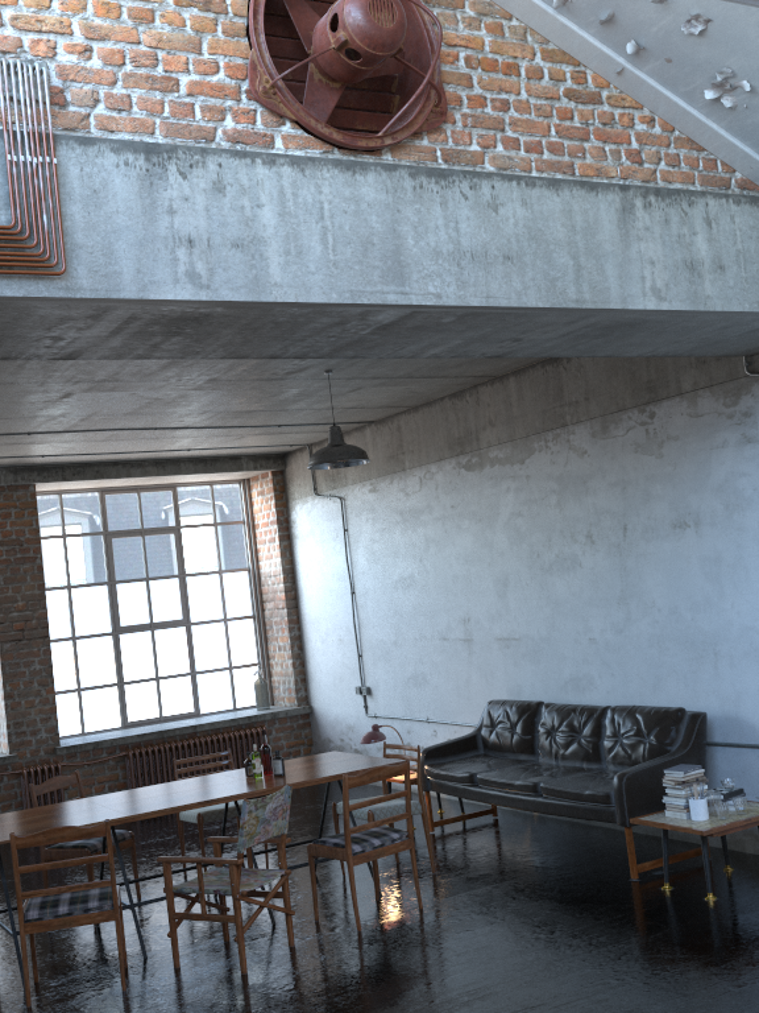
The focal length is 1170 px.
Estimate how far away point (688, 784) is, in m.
7.67
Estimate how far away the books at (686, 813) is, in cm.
765.0
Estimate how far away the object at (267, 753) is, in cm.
849.4
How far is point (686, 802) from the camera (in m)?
7.64
